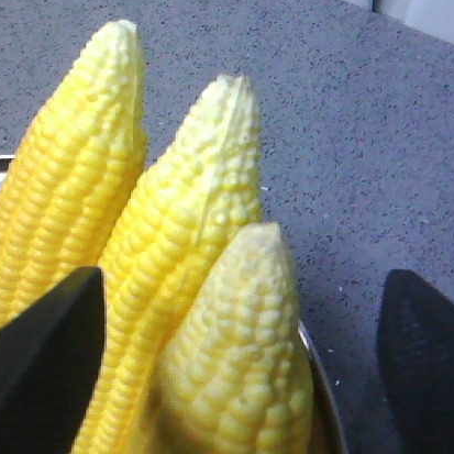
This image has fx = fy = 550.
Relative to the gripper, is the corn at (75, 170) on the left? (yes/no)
Yes
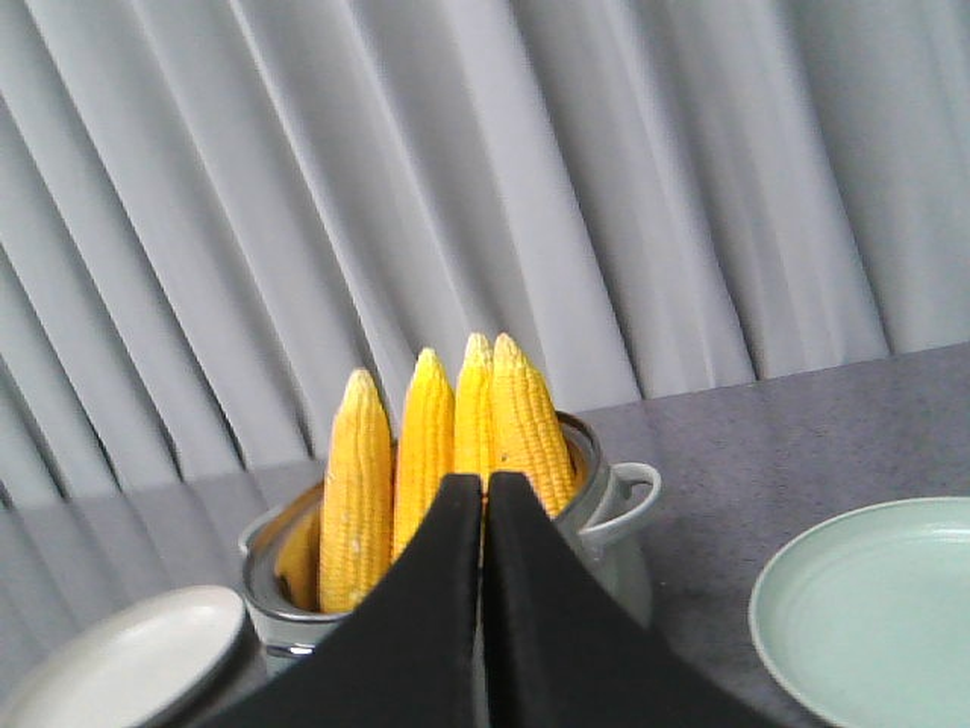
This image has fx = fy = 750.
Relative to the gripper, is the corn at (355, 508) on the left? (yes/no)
Yes
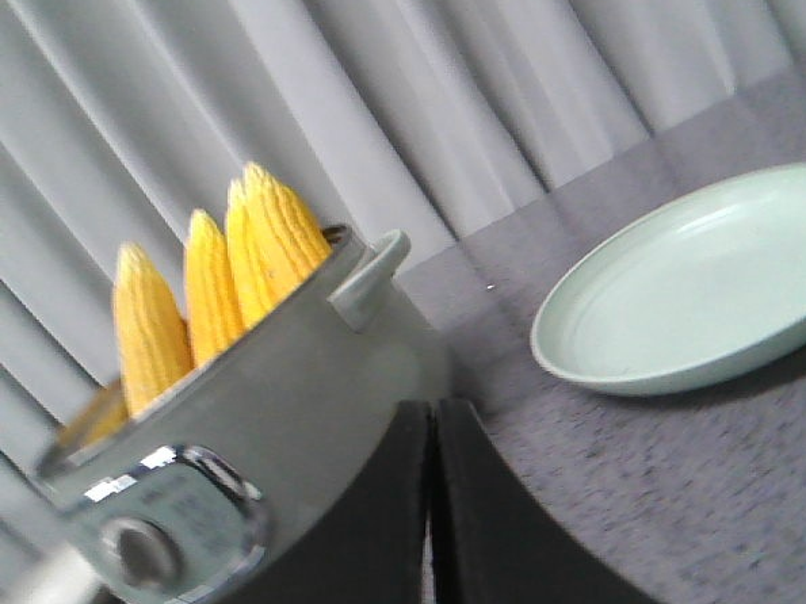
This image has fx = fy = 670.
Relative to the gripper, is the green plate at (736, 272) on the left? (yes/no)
No
